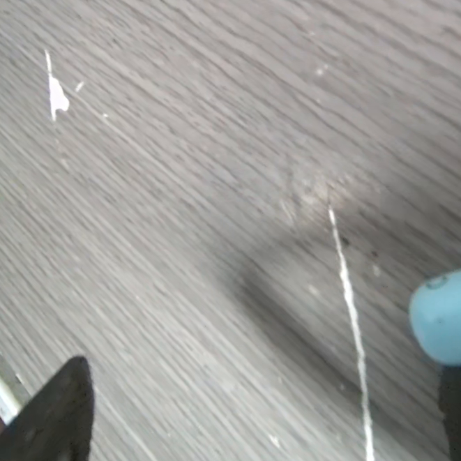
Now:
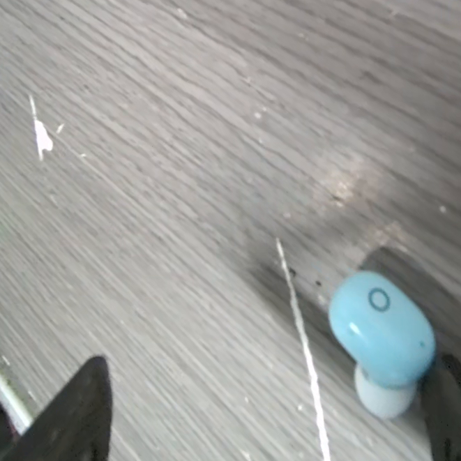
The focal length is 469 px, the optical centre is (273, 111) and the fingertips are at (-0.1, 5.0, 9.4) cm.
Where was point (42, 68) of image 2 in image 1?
[64, 21]
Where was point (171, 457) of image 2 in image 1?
[184, 444]
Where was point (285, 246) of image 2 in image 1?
[339, 213]
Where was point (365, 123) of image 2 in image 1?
[442, 82]
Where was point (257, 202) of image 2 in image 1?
[308, 166]
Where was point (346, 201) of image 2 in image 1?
[412, 165]
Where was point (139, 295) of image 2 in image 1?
[160, 267]
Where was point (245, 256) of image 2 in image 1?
[290, 224]
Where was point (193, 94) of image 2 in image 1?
[242, 50]
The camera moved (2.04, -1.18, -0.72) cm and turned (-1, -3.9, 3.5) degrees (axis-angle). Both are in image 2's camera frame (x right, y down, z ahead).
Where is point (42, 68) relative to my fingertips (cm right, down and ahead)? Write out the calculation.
Match in image 1: (64, 21)
Lens distortion: small
With the camera's turn undone = (64, 21) rotated by (1, 3.9, -3.5) degrees = (95, 27)
Parallax in x = 95 - 42 = 53 px
Pixels from centre = 95 - 273 = -178 px
Depth = (focal length × move right - pixels from centre × move ahead) / parallax = (469 × 2.04 - (-178) × (-0.72)) / 53 = (956.76 - 128.16) / 53 = 828.6 / 53 = 15.6 cm
Right of the camera = (x - centre x) × depth / focal length = (42 - 273) × 15.6 / 469 = -7.7 cm
Down from the camera = (y - centre y) × depth / focal length = (68 - 111) × 15.6 / 469 = -1.4 cm
From the fingertips = (right, down, depth) - fingertips = (-7.7, -1.4, 15.6) - (-0.1, 5.0, 9.4) = (-7.6, -6.4, 6.2) cm
Between the fingers? no
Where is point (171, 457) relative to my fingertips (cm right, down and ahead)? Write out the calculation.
Match in image 1: (184, 444)
Lens distortion: small
With the camera's turn undone = (184, 444) rotated by (1, 3.9, -3.5) degrees = (237, 433)
Parallax in x = 237 - 171 = 66 px
Pixels from centre = 237 - 273 = -36 px
Depth = (focal length × move right - pixels from centre × move ahead) / parallax = (469 × 2.04 - (-36) × (-0.72)) / 66 = (956.76 - 25.92) / 66 = 930.84 / 66 = 14.1 cm
Right of the camera ≈ -3.0 cm
Down from the camera ≈ 9.8 cm
From the fingertips = (right, down, depth) - fingertips = (-3.0, 9.8, 14.1) - (-0.1, 5.0, 9.4) = (-2.9, 4.8, 4.7) cm
Between the fingers? no
